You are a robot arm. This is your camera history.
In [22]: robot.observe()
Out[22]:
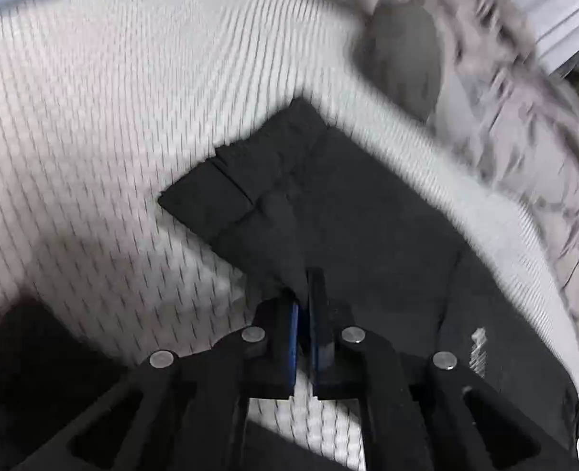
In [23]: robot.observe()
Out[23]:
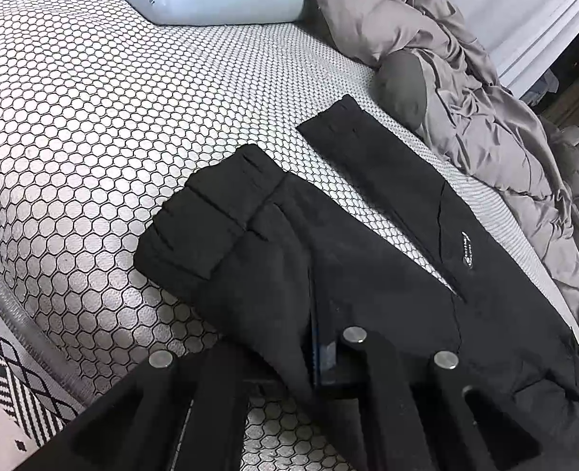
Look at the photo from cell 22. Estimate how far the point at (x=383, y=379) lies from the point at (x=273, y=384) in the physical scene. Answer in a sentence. The point at (x=273, y=384) and the point at (x=383, y=379) are 2.8 cm apart.
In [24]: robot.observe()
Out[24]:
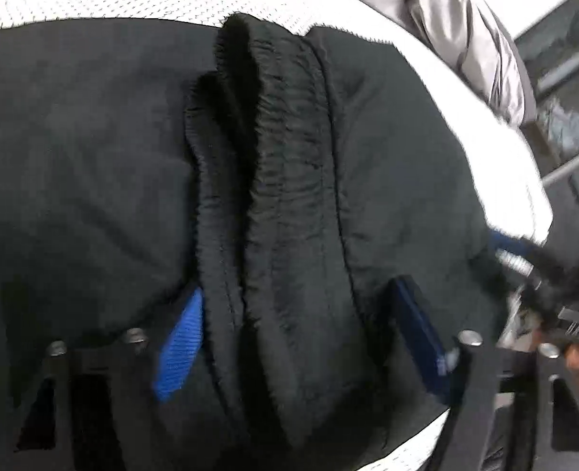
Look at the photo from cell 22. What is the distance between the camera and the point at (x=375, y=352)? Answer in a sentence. The point at (x=375, y=352) is at a depth of 7.3 cm.
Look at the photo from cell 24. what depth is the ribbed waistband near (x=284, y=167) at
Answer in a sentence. The depth of the ribbed waistband near (x=284, y=167) is 10.6 cm.
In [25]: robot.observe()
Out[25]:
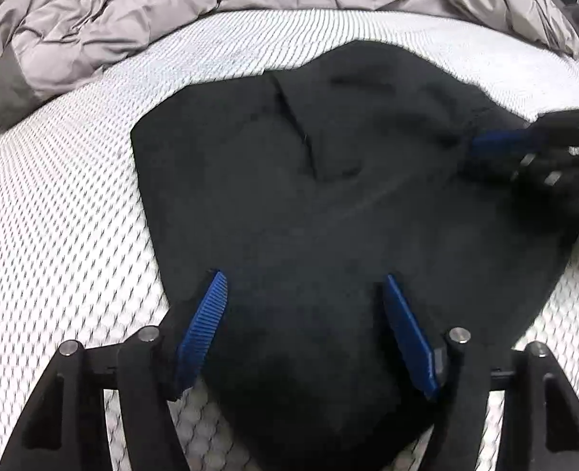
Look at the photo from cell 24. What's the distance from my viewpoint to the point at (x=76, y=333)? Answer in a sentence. The distance between the camera and the point at (x=76, y=333) comes out to 8.8 cm.
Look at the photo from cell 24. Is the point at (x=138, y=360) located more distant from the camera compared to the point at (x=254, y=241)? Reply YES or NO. NO
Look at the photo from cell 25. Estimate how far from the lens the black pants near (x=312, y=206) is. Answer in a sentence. Relative to the camera, the black pants near (x=312, y=206) sit at a depth of 15.9 cm.
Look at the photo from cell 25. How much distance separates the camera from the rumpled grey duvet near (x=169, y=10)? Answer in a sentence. The range from the camera to the rumpled grey duvet near (x=169, y=10) is 38.8 cm.
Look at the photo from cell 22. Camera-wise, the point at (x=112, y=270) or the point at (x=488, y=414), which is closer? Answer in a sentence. Of the point at (x=112, y=270) and the point at (x=488, y=414), the lower depth value goes to the point at (x=488, y=414).
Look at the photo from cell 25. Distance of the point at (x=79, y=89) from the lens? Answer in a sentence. From the lens, the point at (x=79, y=89) is about 33.1 cm away.
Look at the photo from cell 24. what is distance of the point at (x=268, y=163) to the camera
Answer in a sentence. The scene depth at the point at (x=268, y=163) is 10.2 cm.
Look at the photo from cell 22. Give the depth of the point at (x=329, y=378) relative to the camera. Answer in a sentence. From where the picture was taken, the point at (x=329, y=378) is about 7.1 cm away.
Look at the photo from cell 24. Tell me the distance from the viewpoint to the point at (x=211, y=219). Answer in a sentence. As far as I can tell, the point at (x=211, y=219) is 11.2 cm from the camera.
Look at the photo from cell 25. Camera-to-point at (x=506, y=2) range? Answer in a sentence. From where the picture was taken, the point at (x=506, y=2) is about 36.2 cm away.
